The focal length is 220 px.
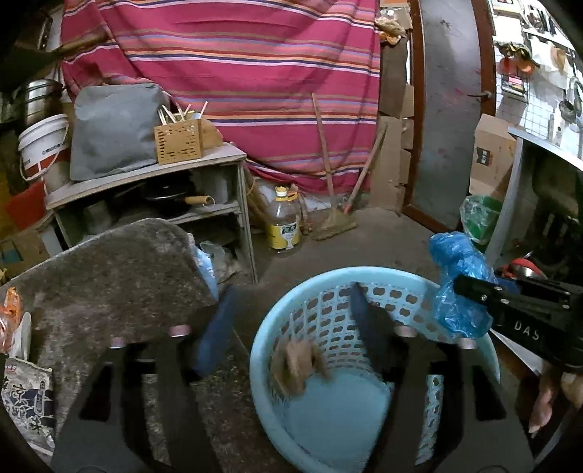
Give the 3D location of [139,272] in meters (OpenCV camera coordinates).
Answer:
(-0.211, 0.056, 0.258)

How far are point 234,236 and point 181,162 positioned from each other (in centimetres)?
46.0

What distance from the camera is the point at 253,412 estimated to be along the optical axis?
0.126m

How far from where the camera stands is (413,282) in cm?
24.8

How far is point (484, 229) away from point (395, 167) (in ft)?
3.029

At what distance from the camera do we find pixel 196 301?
23.6 centimetres

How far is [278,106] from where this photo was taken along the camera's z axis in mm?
1031

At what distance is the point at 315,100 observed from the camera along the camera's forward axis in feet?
3.620

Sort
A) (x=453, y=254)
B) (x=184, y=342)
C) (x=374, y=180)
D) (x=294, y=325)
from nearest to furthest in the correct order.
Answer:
(x=184, y=342), (x=453, y=254), (x=294, y=325), (x=374, y=180)

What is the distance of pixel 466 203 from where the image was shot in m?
0.729

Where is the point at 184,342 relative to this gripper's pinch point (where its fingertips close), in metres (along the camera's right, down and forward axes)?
(-0.040, 0.006, -0.061)

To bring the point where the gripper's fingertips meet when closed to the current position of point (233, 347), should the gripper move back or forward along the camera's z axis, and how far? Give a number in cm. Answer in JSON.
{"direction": "forward", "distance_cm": 6.4}

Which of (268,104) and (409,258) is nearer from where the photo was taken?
(268,104)

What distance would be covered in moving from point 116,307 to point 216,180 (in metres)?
0.622

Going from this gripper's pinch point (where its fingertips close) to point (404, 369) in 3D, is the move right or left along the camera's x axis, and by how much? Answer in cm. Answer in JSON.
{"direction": "right", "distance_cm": 3.8}

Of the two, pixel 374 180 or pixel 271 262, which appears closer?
pixel 271 262

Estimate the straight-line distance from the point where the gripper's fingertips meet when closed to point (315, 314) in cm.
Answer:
15.1

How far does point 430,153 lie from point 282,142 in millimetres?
953

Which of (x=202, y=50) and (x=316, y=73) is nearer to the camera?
(x=202, y=50)

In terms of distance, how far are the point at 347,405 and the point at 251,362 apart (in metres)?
0.262

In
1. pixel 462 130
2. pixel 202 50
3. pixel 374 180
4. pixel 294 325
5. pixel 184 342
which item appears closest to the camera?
pixel 184 342

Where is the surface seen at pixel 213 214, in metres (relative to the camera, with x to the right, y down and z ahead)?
(-0.279, -0.065, 0.771)

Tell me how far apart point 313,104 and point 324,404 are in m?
1.290

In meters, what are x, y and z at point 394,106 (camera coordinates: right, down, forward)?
(0.705, -0.866, 1.253)

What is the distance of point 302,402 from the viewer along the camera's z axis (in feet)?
0.968

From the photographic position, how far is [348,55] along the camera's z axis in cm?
101.1

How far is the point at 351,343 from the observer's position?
0.315 m
